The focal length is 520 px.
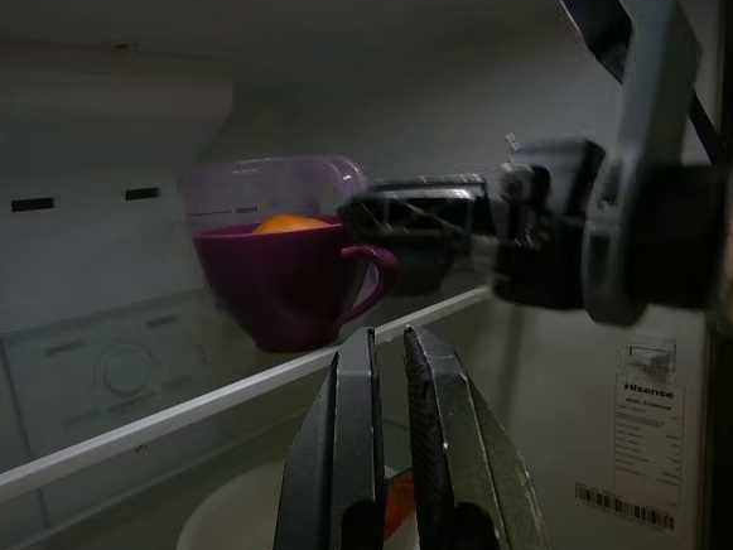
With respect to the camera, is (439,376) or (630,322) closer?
(439,376)

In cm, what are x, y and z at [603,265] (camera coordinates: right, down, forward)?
(7.2, -0.3, 15.6)

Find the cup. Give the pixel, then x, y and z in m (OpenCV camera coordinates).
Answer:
[280, 283], at (-0.043, 0.004, 0.255)

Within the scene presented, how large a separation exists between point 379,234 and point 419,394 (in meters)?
0.136

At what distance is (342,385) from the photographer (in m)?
0.086

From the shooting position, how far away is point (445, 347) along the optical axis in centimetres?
9.4

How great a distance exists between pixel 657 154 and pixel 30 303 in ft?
1.394

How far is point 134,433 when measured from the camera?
0.649ft

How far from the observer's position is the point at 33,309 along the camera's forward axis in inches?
15.38

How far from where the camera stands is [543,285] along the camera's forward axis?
0.175 m

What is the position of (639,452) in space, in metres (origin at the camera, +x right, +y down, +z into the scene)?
(0.196, 0.128, 0.365)

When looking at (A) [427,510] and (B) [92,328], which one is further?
(B) [92,328]

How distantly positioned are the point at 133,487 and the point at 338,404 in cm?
45.2

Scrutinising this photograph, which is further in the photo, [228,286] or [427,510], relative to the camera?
[228,286]

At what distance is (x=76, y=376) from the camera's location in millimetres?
411

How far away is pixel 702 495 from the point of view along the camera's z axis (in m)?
0.344

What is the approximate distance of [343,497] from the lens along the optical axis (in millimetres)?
68

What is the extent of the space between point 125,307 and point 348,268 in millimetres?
270
